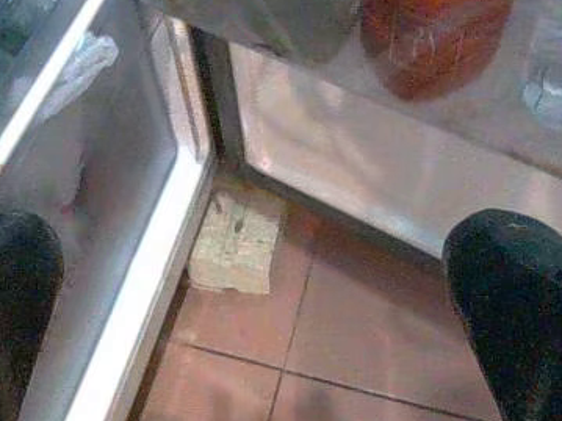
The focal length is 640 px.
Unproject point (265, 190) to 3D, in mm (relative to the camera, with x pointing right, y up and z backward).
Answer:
(-19, 23, -742)

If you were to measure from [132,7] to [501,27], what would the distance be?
298mm

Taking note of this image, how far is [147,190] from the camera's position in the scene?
630mm

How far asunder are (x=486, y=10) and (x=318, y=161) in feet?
1.33

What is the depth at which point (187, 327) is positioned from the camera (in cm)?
69.4

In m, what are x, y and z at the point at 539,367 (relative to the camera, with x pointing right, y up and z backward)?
(0.030, -0.019, -0.079)

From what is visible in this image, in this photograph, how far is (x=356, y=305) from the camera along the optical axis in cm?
70.8

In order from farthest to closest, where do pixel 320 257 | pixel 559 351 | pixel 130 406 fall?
pixel 320 257
pixel 130 406
pixel 559 351

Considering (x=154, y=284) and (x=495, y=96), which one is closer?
(x=495, y=96)

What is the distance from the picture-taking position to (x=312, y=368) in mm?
675

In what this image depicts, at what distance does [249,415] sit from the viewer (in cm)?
64.8

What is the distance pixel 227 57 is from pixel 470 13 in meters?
0.32

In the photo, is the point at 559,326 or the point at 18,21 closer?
the point at 559,326

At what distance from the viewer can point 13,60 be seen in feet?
1.34

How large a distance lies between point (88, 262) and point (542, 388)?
0.49 meters

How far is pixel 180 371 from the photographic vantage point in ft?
2.20

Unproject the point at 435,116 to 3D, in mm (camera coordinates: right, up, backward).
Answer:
(78, 48, -337)

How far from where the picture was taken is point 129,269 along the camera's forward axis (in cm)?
61.3

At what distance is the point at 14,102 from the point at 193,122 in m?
0.29

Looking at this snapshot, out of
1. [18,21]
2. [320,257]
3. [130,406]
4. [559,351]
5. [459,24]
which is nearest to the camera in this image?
[559,351]

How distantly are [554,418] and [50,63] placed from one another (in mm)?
385

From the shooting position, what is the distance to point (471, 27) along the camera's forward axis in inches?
10.77

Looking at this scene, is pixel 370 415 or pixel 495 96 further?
pixel 370 415
